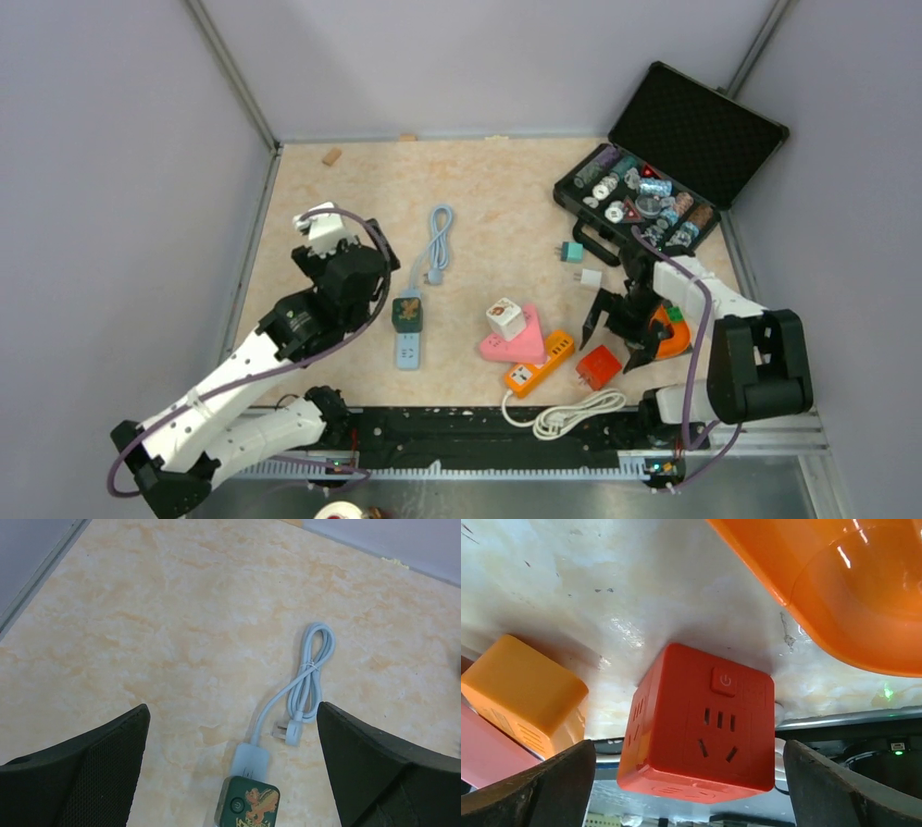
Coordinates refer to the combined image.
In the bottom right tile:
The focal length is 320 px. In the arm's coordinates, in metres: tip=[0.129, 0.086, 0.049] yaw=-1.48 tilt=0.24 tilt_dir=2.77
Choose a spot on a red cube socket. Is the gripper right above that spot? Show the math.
Red cube socket: pixel (703, 725)
Going straight down, the gripper lands at: (690, 742)
Offset right in the image ≈ 0.005 m
Offset up in the image ≈ 0.015 m
Image right, in the arm's axes = (cos(yaw), sin(yaw)) = (cos(-1.48), sin(-1.48)) = (0.091, -0.996)
Image up, in the arm's axes = (-sin(yaw), cos(yaw)) = (0.996, 0.091)
Move = offset right · image right + offset up · image up = 0.005 · (0.091, -0.996) + 0.015 · (0.996, 0.091) = (0.015, -0.004) m
New position = tip + move = (0.129, 0.086) + (0.015, -0.004) = (0.144, 0.082) m
Length of the move = √(0.015² + (-0.004)²) = 0.016 m
Lined up (within 0.02 m)? 0.016 < 0.02, so yes
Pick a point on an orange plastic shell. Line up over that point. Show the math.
Orange plastic shell: pixel (865, 600)
Going straight down, the gripper lands at: (690, 742)
Offset right in the image ≈ 0.047 m
Offset up in the image ≈ 0.077 m
Image right, in the arm's axes = (cos(yaw), sin(yaw)) = (cos(-1.48), sin(-1.48)) = (0.091, -0.996)
Image up, in the arm's axes = (-sin(yaw), cos(yaw)) = (0.996, 0.091)
Move = offset right · image right + offset up · image up = 0.047 · (0.091, -0.996) + 0.077 · (0.996, 0.091) = (0.081, -0.040) m
New position = tip + move = (0.129, 0.086) + (0.081, -0.040) = (0.210, 0.046) m
Length of the move = √(0.081² + (-0.040)²) = 0.090 m
Lined up before the move (within 0.02 m)? 0.090 ≥ 0.02, so no
